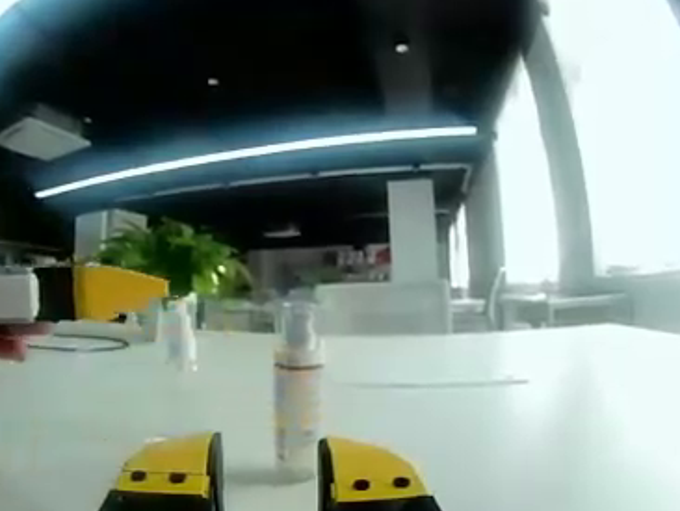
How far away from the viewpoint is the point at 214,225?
5.371m

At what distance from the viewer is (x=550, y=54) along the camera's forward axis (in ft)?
7.009

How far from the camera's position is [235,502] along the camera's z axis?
0.649 ft

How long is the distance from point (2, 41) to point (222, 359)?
123.02 inches

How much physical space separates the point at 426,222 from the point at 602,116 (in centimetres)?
371.1

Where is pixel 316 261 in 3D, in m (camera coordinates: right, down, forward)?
(-0.322, 0.079, 5.538)

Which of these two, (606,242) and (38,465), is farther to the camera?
(606,242)

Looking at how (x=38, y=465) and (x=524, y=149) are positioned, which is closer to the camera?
(x=38, y=465)

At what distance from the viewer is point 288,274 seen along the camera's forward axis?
5466mm

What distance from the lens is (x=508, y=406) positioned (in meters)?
0.380

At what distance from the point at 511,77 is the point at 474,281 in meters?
2.743

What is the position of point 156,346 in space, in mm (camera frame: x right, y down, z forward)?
(-426, 218, 843)

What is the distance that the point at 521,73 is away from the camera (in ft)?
9.530

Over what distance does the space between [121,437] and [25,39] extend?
3225 millimetres

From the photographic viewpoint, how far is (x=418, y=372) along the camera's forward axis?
59.2 cm

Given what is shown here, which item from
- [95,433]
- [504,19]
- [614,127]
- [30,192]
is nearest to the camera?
[95,433]

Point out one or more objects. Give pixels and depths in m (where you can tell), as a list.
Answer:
- green plant (184, 257): 0.888 m
- table (602, 461)

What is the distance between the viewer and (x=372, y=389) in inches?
19.71
